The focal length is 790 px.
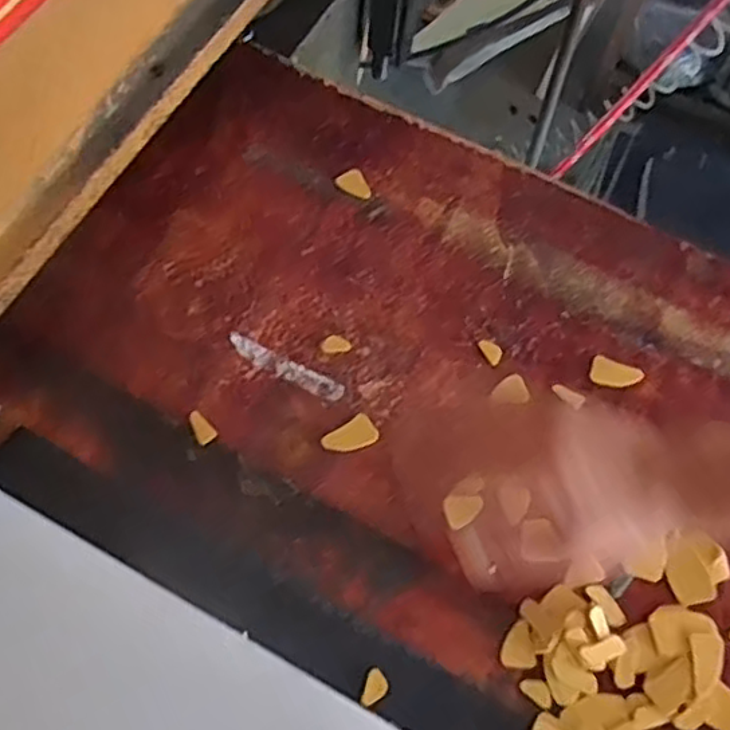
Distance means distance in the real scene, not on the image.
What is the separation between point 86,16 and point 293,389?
0.276 m

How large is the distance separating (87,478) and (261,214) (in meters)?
0.243

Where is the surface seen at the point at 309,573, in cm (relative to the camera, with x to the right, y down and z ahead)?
(-3.6, 13.3, 50.9)

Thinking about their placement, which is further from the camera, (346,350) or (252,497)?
(346,350)

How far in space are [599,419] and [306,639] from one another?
22.1 centimetres

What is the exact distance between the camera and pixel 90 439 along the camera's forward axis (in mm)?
536

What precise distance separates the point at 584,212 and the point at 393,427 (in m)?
0.250

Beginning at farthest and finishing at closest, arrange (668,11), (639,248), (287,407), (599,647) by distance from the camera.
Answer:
1. (668,11)
2. (639,248)
3. (287,407)
4. (599,647)

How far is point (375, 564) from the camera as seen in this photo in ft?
1.700

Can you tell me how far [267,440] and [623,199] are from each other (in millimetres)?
1211

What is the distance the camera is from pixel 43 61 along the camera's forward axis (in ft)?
1.534

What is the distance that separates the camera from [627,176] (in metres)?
1.566

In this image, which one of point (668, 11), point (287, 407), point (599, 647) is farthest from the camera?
point (668, 11)

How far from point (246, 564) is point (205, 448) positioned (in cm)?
8.4

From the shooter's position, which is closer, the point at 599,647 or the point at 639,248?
the point at 599,647

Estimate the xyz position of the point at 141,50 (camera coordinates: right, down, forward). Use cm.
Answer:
(-15.8, -22.3, 55.3)

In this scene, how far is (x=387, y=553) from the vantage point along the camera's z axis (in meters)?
0.521

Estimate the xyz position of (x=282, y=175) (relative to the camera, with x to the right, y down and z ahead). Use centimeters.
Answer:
(-6.8, -15.7, 65.2)

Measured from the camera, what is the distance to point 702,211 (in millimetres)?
1636

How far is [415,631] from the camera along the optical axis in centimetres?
50.3

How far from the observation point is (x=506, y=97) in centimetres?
197.7

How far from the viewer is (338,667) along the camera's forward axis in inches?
18.97

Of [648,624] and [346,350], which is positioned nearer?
[648,624]
